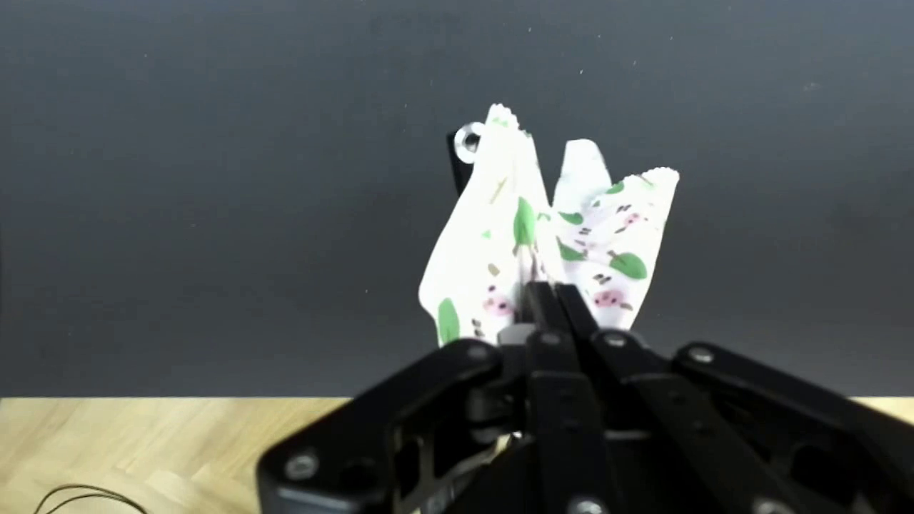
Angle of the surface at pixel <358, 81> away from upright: 90 degrees
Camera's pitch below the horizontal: 67 degrees
